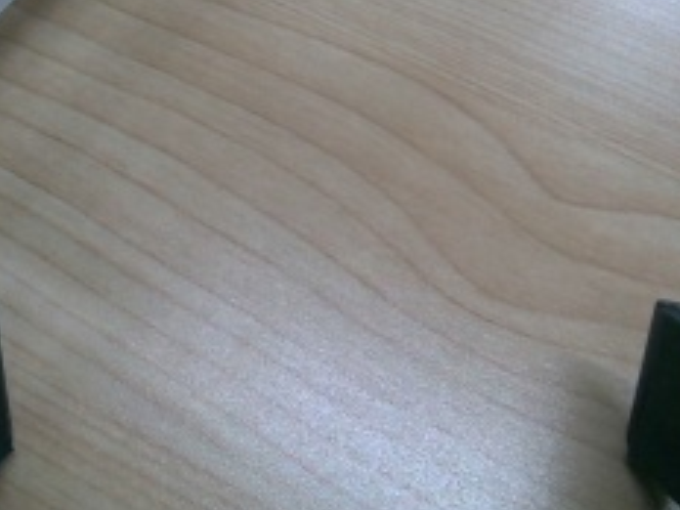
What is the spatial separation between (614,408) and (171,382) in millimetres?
82

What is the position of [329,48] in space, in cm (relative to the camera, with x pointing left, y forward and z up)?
(0.3, 15.0, 4.7)

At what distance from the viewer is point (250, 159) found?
13.6cm

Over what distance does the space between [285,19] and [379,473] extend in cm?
10.4

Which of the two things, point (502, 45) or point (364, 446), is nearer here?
point (364, 446)

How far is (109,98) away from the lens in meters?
0.14

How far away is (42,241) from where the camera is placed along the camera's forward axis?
12.3 cm

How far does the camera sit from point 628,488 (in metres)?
0.12

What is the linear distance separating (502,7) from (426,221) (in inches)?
2.41

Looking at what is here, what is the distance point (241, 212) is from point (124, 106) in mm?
37

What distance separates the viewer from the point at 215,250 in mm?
127

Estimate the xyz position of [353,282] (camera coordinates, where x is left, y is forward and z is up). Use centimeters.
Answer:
(-0.2, 12.7, -0.6)

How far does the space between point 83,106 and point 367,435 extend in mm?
92

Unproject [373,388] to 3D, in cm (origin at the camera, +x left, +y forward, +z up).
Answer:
(-0.6, 11.9, -2.5)

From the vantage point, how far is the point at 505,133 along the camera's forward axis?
0.14 m

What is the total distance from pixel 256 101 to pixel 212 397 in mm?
66

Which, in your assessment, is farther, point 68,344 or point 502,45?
point 502,45

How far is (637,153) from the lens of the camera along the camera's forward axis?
0.15m

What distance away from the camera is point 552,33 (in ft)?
0.52

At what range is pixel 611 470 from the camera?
4.66 inches

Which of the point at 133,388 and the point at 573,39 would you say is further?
the point at 573,39
